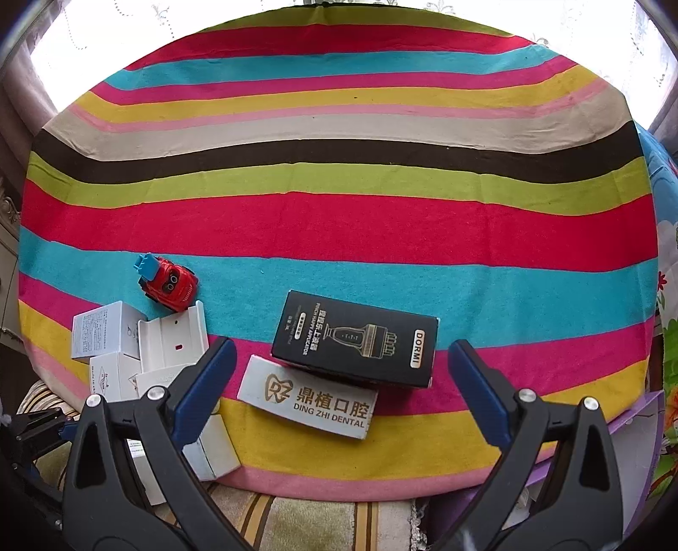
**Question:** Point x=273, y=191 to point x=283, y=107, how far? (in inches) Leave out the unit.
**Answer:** 6.7

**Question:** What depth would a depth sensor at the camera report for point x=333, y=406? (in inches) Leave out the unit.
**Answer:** 5.2

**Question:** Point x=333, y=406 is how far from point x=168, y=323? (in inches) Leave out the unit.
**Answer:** 5.7

